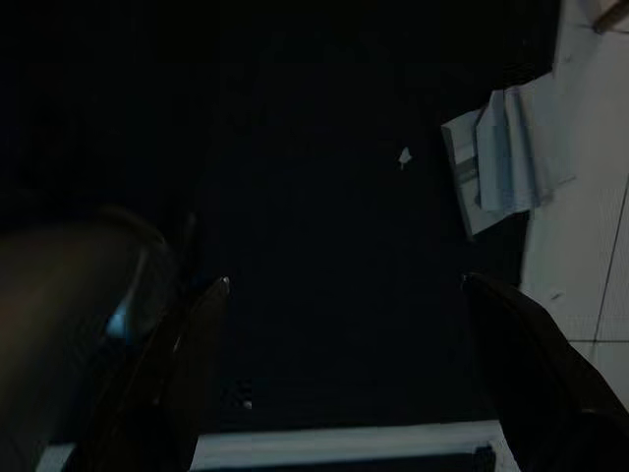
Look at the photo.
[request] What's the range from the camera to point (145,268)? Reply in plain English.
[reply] The camera is separated from point (145,268) by 28.2 cm.
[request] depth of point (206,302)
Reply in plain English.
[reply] The distance from the camera to point (206,302) is 9.3 cm.
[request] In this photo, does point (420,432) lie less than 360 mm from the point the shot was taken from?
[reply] No.
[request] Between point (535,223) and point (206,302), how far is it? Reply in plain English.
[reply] As the crow flies, point (206,302) to point (535,223) is 72.3 cm.
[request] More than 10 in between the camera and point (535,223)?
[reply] Yes.
